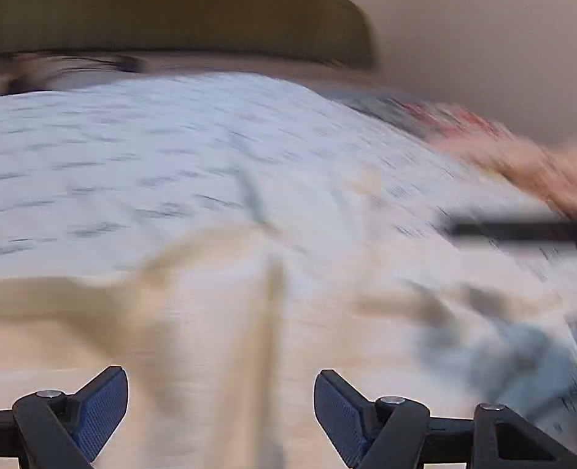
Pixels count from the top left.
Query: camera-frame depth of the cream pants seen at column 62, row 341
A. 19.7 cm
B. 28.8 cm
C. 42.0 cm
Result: A. 19.7 cm
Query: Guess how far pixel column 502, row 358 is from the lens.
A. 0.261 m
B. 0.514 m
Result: A. 0.261 m
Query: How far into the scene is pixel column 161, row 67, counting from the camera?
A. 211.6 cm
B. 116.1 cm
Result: B. 116.1 cm
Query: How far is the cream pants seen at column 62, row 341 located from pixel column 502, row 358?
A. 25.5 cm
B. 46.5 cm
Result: A. 25.5 cm
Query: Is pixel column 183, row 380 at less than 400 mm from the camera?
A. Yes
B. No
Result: A. Yes
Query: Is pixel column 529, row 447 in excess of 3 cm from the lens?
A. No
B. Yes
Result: B. Yes
